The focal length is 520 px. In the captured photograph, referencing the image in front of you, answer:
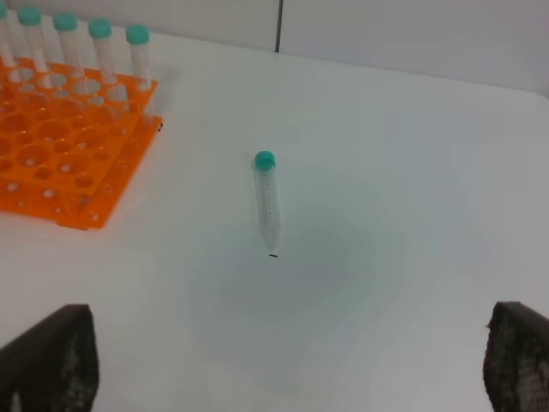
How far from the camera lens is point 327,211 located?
51.8cm

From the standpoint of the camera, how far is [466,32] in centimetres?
65.1

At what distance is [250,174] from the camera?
0.544 metres

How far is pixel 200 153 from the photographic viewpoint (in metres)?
0.559

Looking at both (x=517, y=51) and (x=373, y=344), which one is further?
(x=517, y=51)

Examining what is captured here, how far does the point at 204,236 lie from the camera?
0.484 m

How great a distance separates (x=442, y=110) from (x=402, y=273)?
0.265 meters

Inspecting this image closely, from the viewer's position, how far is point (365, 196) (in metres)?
0.537

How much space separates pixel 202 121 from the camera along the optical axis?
0.596 m

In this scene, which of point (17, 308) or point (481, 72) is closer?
point (17, 308)

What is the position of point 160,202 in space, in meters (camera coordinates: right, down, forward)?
(-0.112, -0.004, 0.508)

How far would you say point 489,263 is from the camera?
0.491 m

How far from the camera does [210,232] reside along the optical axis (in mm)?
488

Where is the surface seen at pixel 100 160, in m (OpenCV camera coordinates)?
(-0.160, -0.043, 0.480)

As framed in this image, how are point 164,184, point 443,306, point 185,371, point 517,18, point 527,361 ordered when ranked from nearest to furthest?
point 527,361 → point 185,371 → point 443,306 → point 164,184 → point 517,18

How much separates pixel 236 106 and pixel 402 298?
0.990 feet

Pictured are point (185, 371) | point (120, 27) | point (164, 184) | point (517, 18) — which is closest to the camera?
point (185, 371)

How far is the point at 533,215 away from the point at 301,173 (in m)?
0.241

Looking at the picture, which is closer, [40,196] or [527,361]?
[527,361]

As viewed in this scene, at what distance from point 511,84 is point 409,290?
38.0cm

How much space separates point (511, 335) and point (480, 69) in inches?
25.56

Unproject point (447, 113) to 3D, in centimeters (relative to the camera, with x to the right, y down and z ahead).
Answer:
(20.9, -11.4, 64.5)

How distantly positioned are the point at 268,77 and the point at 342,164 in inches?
6.79
